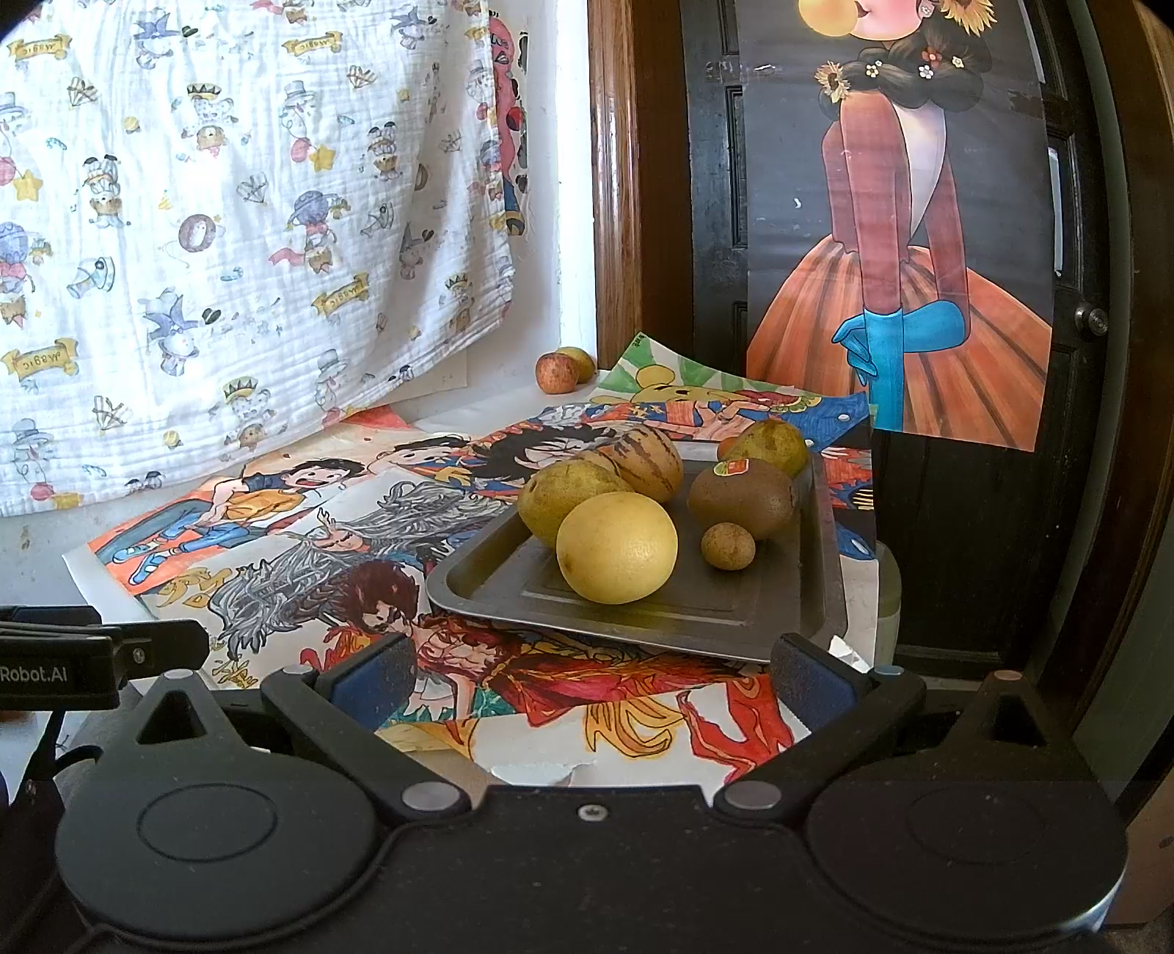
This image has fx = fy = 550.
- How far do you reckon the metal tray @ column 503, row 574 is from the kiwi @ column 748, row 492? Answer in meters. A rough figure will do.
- 0.14m
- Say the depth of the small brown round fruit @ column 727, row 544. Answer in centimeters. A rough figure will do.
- 29cm
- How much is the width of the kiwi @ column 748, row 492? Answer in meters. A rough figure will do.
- 0.04m
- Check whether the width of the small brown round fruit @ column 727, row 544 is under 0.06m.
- yes
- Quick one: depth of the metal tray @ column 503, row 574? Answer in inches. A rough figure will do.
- 12in
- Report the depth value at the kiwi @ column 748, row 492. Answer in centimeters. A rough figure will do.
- 30cm
